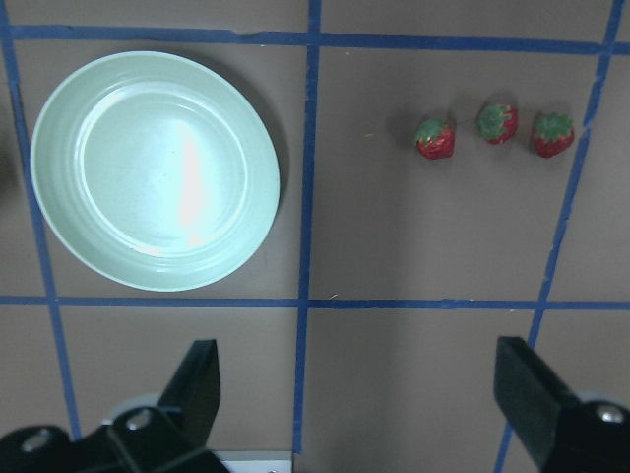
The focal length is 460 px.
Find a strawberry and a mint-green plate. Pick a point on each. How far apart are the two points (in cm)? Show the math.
Strawberry: pixel (552, 130), depth ≈ 36.8 cm
Mint-green plate: pixel (156, 179), depth ≈ 39.0 cm
Gap in the image plane ≈ 32.8 cm
Depth gap = 39.0 - 36.8 = 2.2 cm
Distance = sqrt(gap in the image plane^2 + depth gap^2) = sqrt(32.8^2 + 2.2^2) = 32.9 cm
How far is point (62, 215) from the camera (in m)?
0.38
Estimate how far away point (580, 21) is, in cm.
36.3
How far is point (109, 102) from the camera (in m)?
0.36
